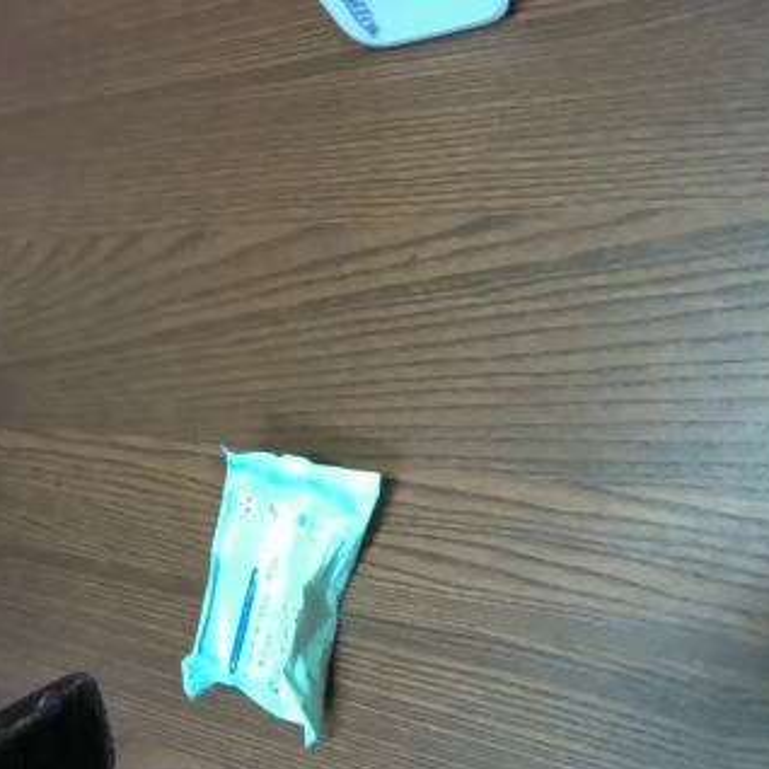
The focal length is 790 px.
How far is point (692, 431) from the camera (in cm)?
32.0
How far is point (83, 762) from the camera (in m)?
0.089
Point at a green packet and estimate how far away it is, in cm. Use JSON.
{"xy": [301, 504], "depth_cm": 36.9}
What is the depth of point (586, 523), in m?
0.335
